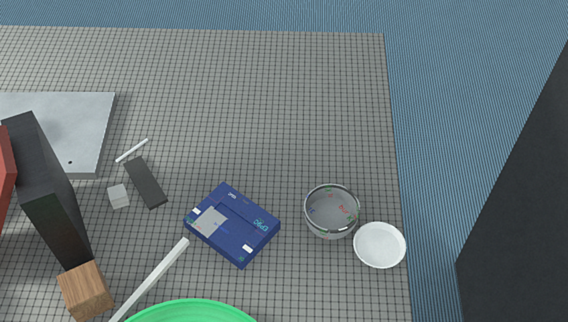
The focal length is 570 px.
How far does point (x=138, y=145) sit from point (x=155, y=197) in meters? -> 0.094 meters
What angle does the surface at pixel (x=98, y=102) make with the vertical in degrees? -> 90 degrees
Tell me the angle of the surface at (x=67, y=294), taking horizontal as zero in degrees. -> 1 degree
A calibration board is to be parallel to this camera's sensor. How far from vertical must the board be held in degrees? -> 53 degrees
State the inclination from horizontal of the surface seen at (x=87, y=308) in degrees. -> 90 degrees
